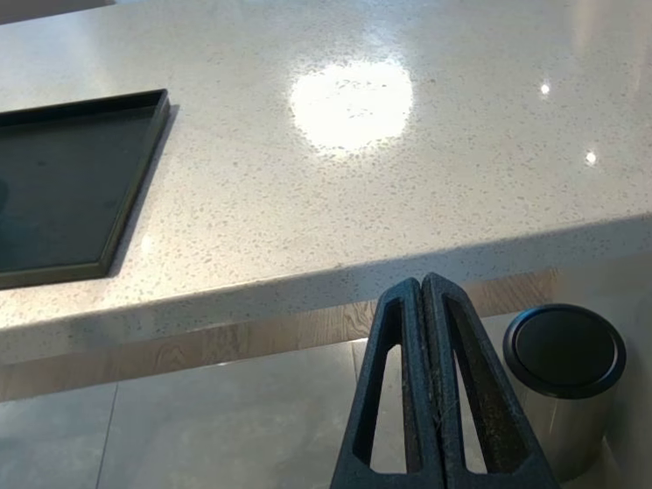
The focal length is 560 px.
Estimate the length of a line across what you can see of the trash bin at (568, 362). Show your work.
Physical span ≈ 29.4 cm
Opposite edges: (546, 305), (601, 447)
Apparent span = √((601 - 546)² + (447 - 305)²) = 152 px
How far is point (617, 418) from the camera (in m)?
1.078
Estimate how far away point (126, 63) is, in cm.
64.1
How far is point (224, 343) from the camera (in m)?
1.439
